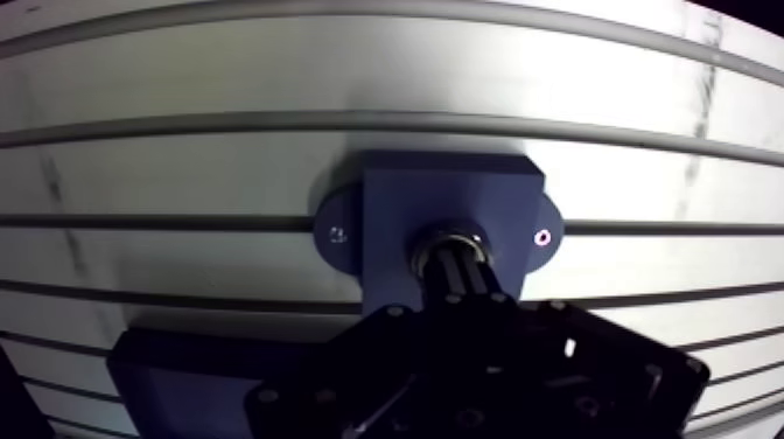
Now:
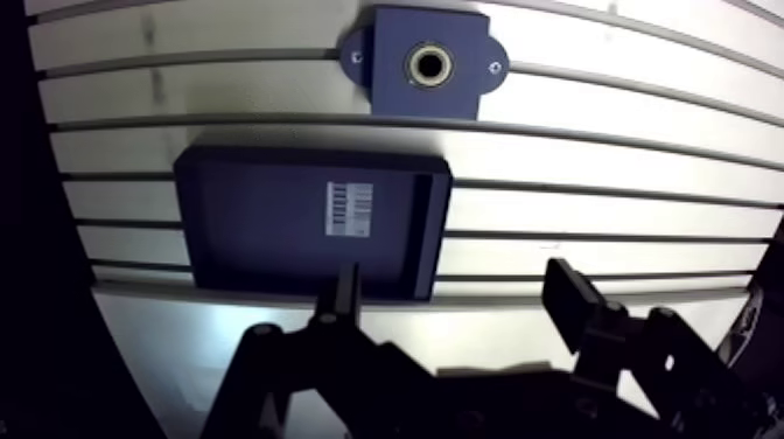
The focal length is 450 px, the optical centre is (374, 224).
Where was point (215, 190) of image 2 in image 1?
[168, 378]
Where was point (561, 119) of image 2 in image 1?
[620, 285]
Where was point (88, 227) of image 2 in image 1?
[34, 385]
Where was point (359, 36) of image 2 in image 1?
[341, 204]
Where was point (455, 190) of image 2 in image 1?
hidden
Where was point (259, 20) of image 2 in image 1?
[193, 174]
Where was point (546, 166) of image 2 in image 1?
hidden
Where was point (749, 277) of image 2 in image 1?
out of view
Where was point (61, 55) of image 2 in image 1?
out of view
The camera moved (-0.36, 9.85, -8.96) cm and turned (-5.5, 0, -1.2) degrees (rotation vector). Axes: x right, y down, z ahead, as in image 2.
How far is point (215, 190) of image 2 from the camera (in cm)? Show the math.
Match in image 1: (168, 378)
Lens distortion: too large to triangulate
Depth by eye ≈ 35.0 cm
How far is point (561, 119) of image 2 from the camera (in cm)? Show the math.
Match in image 1: (620, 285)
Lens distortion: too large to triangulate
Depth by eye ≈ 32.6 cm
